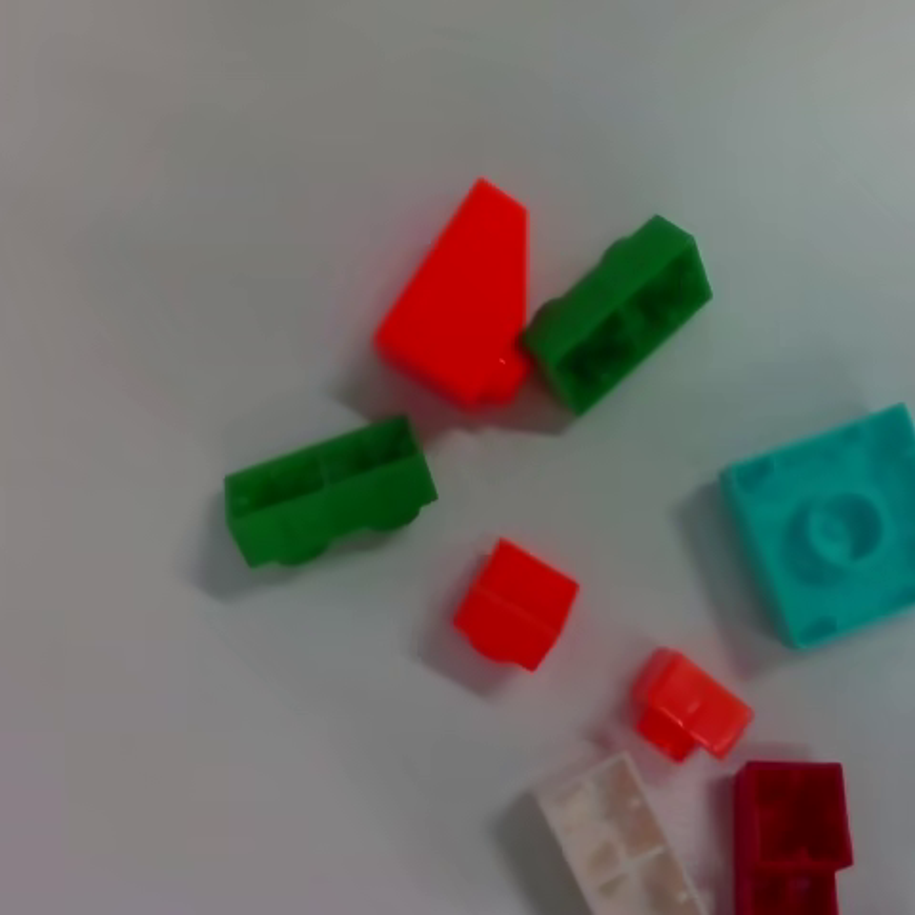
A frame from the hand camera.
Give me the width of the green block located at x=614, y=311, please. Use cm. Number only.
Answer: 1.7
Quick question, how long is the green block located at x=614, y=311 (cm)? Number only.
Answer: 3.2
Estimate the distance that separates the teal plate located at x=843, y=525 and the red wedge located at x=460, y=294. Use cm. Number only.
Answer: 7.2
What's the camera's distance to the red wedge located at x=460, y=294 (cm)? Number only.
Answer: 18.3
